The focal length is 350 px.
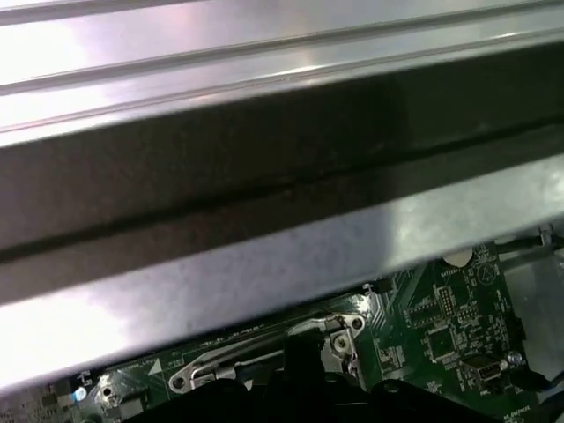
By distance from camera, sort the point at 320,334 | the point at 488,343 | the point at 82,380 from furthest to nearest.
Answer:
1. the point at 488,343
2. the point at 320,334
3. the point at 82,380

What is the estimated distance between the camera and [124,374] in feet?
0.54

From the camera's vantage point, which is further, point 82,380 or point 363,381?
point 363,381

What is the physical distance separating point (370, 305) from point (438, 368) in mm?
55

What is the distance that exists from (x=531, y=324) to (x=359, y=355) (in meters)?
0.13

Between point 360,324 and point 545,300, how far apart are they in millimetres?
136

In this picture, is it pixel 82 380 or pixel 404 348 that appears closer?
pixel 82 380

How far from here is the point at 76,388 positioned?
152 mm

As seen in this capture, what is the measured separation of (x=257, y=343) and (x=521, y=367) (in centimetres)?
15.8

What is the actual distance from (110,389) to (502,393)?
0.21 metres

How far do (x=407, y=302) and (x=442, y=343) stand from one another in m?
0.03

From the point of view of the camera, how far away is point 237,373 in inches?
6.74

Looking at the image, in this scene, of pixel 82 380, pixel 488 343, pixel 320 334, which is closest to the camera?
pixel 82 380

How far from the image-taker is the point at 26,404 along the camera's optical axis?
0.16m

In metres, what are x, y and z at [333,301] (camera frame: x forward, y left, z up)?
(0.186, -0.028, -0.045)

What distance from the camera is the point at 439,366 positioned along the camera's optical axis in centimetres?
19.5

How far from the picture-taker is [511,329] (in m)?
0.20

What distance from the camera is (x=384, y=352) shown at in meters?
0.19

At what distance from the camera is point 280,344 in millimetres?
178

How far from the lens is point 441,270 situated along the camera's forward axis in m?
0.20

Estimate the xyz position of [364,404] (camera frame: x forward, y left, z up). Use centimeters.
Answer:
(9.1, -2.2, -4.9)

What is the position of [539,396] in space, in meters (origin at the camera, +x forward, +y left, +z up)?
(0.204, -0.153, -0.106)
